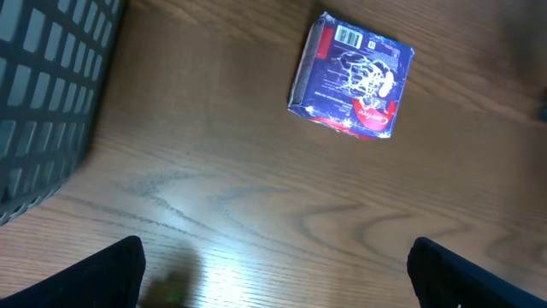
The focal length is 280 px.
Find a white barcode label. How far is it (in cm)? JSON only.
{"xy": [348, 37], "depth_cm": 32.7}
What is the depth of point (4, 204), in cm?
19.4
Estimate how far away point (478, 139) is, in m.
0.437
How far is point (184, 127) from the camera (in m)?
0.354
